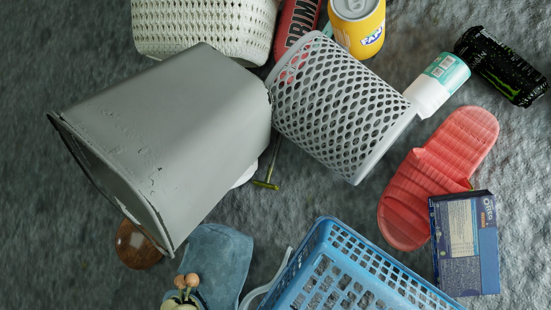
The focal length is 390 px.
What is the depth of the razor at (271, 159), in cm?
66.8
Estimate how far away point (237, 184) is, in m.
0.627
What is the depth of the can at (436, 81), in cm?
59.6
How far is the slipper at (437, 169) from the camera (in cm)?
58.0
